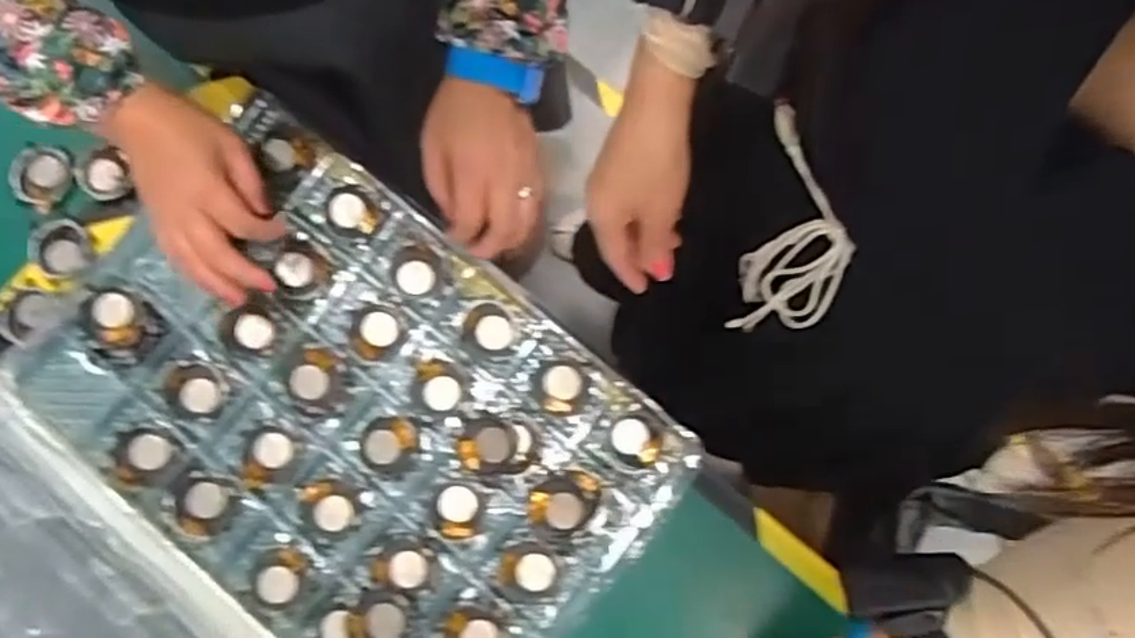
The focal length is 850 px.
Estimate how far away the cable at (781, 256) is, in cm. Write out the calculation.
Endpoints: (792, 107), (739, 331)
Physical span ≈ 13.8 cm
Span in pixels = √((792 − 739)² + (331 − 107)²) = 230 px
Depth = focal length × physical span ÷ span in pixels = 850 × 13.8 ÷ 230 = 51.0 cm
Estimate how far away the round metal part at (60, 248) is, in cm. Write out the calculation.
Endpoints: (28, 248), (92, 248)
Physical span ≈ 5.1 cm
Span in pixels = 92 − 28 = 64 px
Depth = focal length × physical span ÷ span in pixels = 850 × 5.1 ÷ 64 = 67.7 cm
